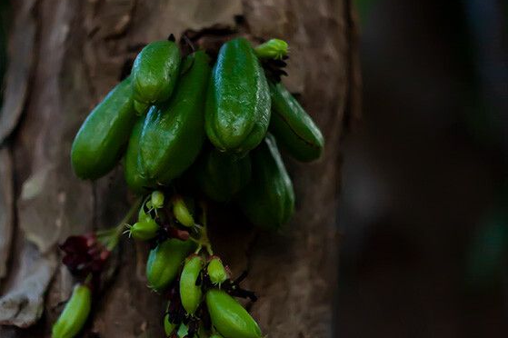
Give your best guess for how wide the elongated green fruit at (175, 126) is. Measure in mm.
=> Around 28 mm.
Tell me the actual length of the elongated green fruit at (175, 126). Measure in mm.
=> Around 62 mm.
what is distance of the hanging fruit cluster at (174, 188) to the camera
Measure in mm.
=> Around 674 mm.
